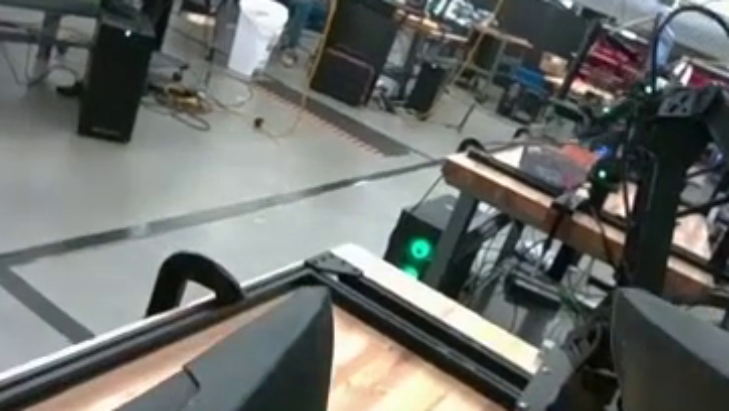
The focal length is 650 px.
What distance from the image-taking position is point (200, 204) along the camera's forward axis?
10.310 feet

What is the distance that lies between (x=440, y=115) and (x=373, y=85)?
823 millimetres

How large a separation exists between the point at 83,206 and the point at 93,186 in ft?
0.68

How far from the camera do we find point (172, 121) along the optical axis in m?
4.11

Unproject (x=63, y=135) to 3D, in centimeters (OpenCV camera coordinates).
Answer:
(-148.2, -34.4, 336.5)

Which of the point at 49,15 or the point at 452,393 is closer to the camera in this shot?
the point at 452,393

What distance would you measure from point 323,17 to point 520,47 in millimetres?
1732

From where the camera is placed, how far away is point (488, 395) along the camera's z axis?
2.469ft

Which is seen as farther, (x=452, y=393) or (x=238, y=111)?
(x=238, y=111)

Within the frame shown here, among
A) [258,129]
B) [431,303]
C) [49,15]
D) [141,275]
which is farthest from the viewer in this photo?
[258,129]

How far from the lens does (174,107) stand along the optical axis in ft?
14.34

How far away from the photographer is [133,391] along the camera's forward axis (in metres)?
0.57

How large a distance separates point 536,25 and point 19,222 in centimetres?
423.8

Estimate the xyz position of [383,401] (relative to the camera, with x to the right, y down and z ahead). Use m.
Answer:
(0.021, 0.205, 0.680)

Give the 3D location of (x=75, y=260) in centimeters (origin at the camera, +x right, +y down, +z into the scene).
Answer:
(-100.4, 19.4, 236.9)

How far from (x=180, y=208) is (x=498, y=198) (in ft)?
5.67

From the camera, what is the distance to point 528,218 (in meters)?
1.79

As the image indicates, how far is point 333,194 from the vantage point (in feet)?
12.77

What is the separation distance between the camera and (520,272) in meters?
2.90

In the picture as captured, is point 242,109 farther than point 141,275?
Yes

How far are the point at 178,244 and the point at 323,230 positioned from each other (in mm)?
828

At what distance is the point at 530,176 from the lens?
194.6 centimetres

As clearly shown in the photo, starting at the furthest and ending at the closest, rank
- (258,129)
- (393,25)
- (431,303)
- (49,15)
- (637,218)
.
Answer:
1. (393,25)
2. (258,129)
3. (49,15)
4. (431,303)
5. (637,218)
